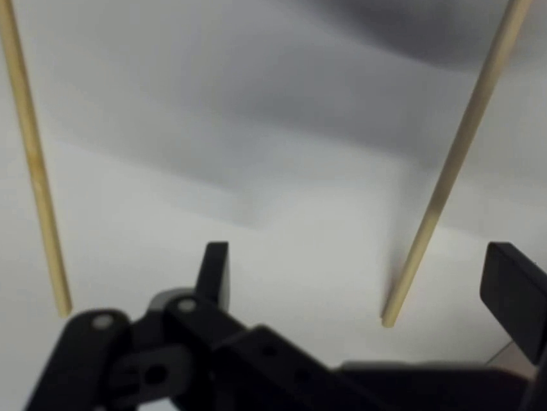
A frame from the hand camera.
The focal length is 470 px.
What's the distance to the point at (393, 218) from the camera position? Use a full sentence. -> The camera's distance to the point at (393, 218) comes out to 186 mm.
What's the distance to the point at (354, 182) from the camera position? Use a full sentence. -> The camera's distance to the point at (354, 182) comes out to 181 mm.
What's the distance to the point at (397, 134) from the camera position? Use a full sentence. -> The camera's distance to the point at (397, 134) comes out to 173 mm.
